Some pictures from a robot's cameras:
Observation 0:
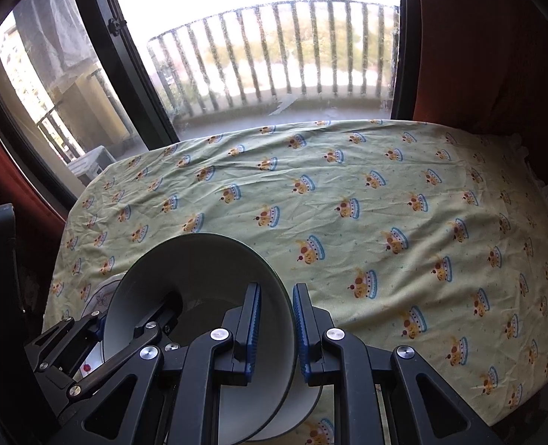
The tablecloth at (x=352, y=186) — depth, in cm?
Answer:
34.5 cm
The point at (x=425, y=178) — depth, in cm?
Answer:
33.3 cm
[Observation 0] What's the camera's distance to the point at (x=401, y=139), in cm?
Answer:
39.7 cm
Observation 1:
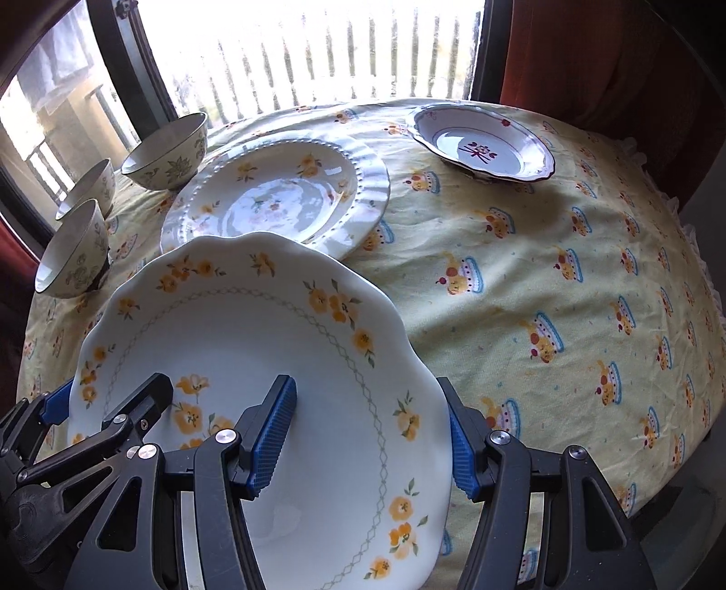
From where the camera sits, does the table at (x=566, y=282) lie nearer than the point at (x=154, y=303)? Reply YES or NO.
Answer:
NO
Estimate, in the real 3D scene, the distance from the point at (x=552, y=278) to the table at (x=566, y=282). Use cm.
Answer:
1.7 cm
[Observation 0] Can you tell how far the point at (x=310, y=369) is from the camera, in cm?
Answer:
6.5 cm
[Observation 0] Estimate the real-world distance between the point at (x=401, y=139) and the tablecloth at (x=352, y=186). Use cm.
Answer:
18.6 cm
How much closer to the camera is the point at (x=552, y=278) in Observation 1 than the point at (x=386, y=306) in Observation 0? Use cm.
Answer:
3.4 cm
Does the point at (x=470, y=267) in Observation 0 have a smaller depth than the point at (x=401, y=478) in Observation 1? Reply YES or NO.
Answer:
NO
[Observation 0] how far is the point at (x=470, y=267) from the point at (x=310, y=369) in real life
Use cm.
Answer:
31.6 cm
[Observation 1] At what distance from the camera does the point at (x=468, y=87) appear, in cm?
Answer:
47.0 cm
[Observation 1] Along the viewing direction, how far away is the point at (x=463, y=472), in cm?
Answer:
7.4 cm
